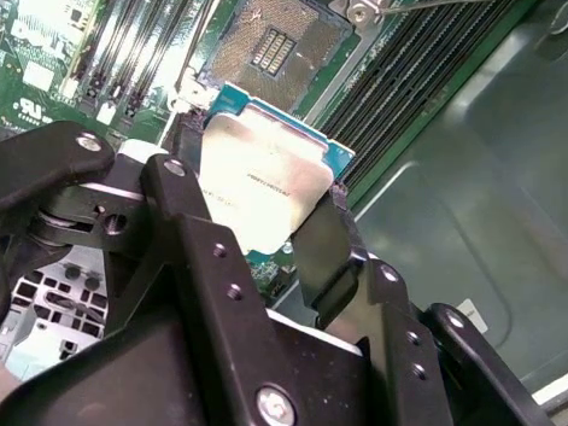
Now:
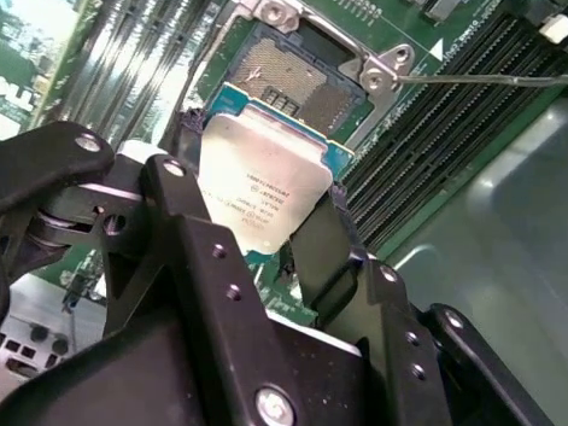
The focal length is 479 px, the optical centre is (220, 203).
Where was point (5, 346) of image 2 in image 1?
[43, 284]
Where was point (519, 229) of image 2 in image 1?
[487, 136]
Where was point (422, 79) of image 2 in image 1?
[402, 8]
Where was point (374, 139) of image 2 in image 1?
[362, 68]
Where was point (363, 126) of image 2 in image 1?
[352, 57]
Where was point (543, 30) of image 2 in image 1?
out of view
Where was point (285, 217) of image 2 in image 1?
moved
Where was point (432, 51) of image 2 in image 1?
out of view
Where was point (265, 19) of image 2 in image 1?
out of view
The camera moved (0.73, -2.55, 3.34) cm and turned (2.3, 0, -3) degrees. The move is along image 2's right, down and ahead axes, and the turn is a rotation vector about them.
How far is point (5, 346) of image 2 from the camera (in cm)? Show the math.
Match in image 1: (43, 284)
Lens distortion: small
Corrected for the turn = (43, 284) rotated by (-2.3, 0, 3) degrees = (37, 294)
Disparity in y = 294 − 346 = -52 px
Pixels from centre = 294 − 203 = 91 px
Depth = (focal length × move down − pixels from centre × move ahead) ÷ disparity = (479 × (-2.55) − 91 × 3.34) ÷ (-52) = (-1221.45 − 303.94) ÷ (-52) = -1525.39 ÷ (-52) = 29.3 cm
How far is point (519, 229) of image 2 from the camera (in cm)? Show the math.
Match in image 1: (487, 136)
Lens distortion: small
Corrected for the turn = (487, 136) rotated by (-2.3, 0, 3) degrees = (489, 169)
Disparity in y = 169 − 229 = -60 px
Pixels from centre = 169 − 203 = -34 px
Depth = (focal length × move down − pixels from centre × move ahead) ÷ disparity = (479 × (-2.55) − (-34) × 3.34) ÷ (-60) = (-1221.45 − (-113.56)) ÷ (-60) = -1107.89 ÷ (-60) = 18.5 cm
